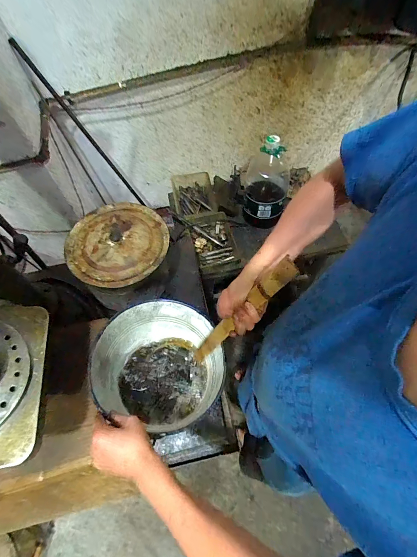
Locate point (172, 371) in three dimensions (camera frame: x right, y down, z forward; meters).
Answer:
(-0.082, 0.208, 0.625)

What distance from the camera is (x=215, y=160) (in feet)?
4.663

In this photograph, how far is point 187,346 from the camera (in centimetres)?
64.9

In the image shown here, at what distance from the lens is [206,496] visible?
1.132m

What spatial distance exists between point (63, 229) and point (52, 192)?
20.7cm

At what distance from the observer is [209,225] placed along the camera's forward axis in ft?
3.915

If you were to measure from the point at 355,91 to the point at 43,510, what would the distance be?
1.843m

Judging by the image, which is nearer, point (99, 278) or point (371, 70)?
point (99, 278)

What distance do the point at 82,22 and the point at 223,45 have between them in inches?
17.81

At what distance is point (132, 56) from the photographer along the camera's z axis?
93.7cm

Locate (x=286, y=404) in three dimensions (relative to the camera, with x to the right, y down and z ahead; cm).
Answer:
(9.6, 15.5, 34.3)

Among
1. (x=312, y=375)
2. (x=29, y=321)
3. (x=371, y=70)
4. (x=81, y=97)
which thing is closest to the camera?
(x=312, y=375)

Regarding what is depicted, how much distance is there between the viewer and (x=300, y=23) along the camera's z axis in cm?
95.9

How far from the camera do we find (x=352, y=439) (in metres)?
0.235

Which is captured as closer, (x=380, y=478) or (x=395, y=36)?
(x=380, y=478)

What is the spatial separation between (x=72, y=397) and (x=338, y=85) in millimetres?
1531

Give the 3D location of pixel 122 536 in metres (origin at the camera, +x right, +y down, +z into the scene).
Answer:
(-0.341, 1.022, 1.104)

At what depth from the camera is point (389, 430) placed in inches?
8.01

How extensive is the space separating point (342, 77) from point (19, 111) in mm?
1235

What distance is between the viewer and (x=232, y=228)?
1.220 m

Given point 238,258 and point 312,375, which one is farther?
point 238,258

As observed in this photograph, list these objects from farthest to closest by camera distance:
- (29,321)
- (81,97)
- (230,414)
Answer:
(81,97)
(230,414)
(29,321)

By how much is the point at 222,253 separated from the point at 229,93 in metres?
0.646
